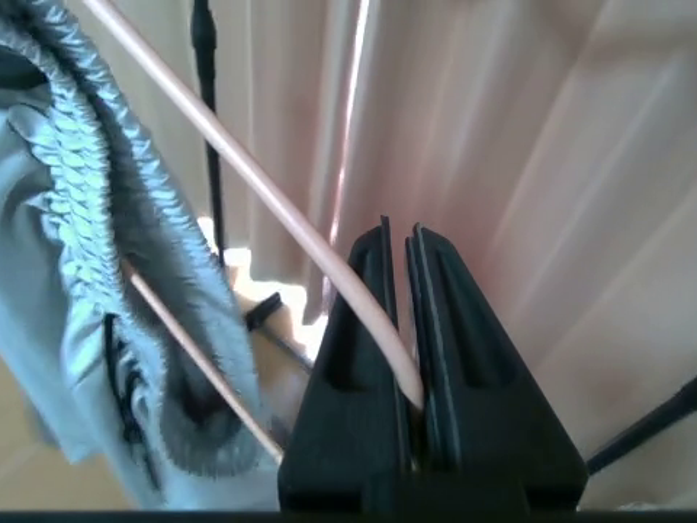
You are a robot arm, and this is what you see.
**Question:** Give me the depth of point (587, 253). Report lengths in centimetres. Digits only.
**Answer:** 69.9

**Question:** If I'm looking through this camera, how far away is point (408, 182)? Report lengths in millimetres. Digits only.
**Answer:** 795

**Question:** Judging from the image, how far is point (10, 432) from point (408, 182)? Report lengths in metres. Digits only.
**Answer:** 1.023

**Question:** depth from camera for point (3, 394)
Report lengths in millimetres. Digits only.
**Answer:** 1105

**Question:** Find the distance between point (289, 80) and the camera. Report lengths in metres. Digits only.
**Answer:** 0.754

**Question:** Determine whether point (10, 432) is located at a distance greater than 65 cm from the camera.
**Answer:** yep

